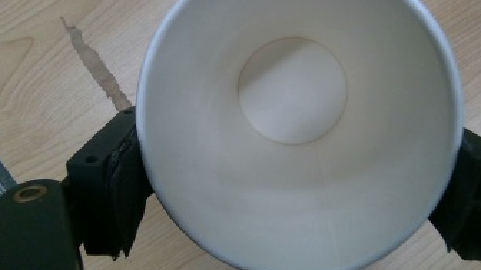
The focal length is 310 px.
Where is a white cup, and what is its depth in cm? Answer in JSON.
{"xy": [299, 109], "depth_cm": 14.0}
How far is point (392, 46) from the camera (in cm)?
8.5
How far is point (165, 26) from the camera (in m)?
0.073
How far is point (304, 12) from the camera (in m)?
0.098
